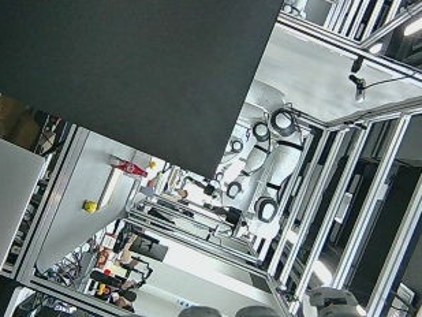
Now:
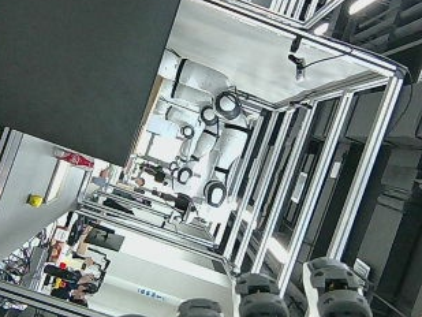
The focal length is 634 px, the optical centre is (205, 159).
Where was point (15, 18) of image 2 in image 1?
[118, 33]
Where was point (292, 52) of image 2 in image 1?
[353, 72]
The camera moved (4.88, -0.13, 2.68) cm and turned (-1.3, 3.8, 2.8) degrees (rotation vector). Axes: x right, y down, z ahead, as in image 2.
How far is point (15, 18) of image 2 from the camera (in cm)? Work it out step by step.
Match in image 1: (118, 33)
Lens distortion: small
With the camera's turn undone = (118, 33) rotated by (1.3, -3.8, -2.8) degrees = (68, 22)
Parallax in x = 68 - 15 = 53 px
Pixels from centre = 68 - 205 = -137 px
Depth = (focal length × move right - pixels from centre × move ahead) / parallax = (634 × 4.88 - (-137) × 2.68) / 53 = (3093.92 - (-367.16)) / 53 = 3461.08 / 53 = 65.3 cm
